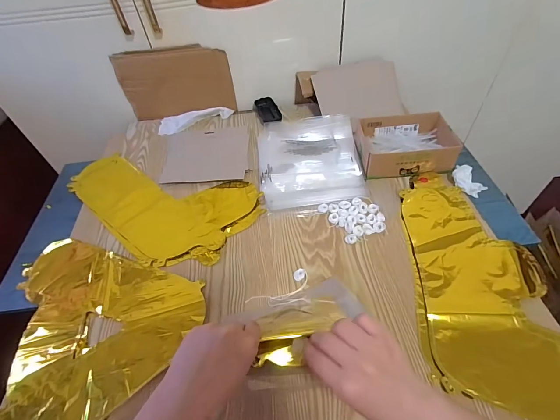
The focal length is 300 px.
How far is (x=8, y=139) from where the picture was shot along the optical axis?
0.95 meters

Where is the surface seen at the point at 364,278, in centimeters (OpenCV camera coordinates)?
(14.2, 11.5, 51.3)

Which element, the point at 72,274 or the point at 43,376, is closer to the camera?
the point at 43,376

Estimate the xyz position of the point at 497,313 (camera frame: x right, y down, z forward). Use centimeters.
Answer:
(32.6, 15.4, 45.6)

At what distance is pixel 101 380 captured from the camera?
1.447 ft

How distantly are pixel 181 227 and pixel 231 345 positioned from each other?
1.181 feet

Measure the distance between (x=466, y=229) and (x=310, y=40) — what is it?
1.935 feet

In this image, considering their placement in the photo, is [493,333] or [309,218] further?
[309,218]

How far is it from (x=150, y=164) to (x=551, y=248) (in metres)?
0.91

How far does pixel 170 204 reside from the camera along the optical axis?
25.69 inches

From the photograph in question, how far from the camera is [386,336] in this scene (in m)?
0.28

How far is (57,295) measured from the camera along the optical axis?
1.731 feet

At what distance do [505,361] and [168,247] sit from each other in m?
0.56

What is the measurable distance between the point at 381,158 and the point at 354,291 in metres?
0.28

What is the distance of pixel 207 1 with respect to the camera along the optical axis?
0.68m

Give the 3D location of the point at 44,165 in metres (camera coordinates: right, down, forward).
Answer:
(-0.788, -0.149, 1.019)

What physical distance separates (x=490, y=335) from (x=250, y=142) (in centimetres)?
60.6

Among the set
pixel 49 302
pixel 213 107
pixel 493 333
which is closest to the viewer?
pixel 493 333

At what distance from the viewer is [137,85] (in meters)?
0.78

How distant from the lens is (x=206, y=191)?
0.67 m

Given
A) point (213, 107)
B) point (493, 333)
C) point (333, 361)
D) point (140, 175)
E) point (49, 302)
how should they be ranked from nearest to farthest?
1. point (333, 361)
2. point (493, 333)
3. point (49, 302)
4. point (140, 175)
5. point (213, 107)

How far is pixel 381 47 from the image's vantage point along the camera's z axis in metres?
0.78

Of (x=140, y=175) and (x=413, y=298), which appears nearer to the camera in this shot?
(x=413, y=298)
